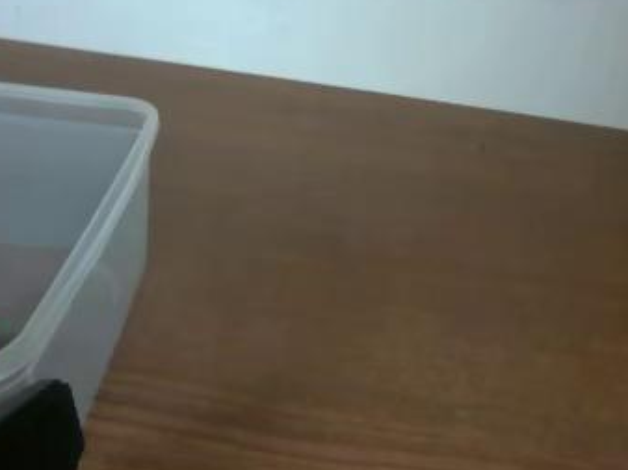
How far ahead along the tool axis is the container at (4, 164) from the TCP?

23.2 centimeters

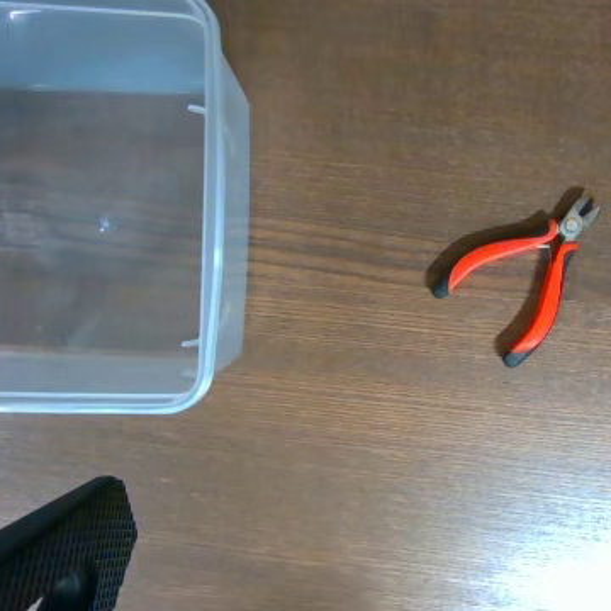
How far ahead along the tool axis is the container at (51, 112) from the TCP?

28.3 centimeters

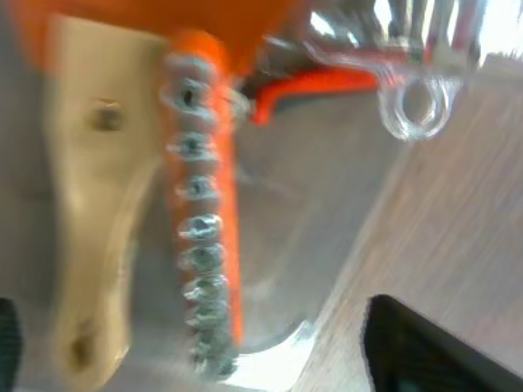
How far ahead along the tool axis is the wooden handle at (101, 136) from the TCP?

5.3 centimeters

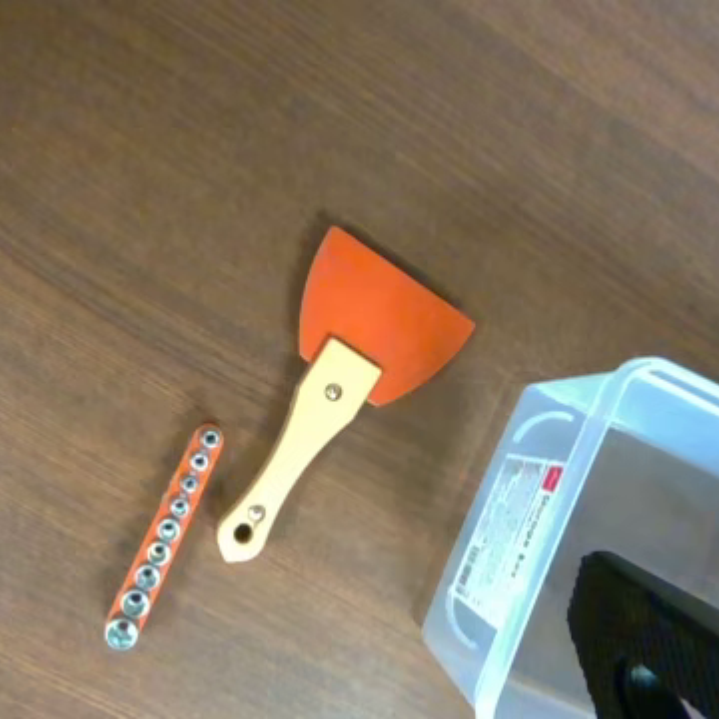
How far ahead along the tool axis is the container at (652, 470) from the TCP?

25.1 centimeters

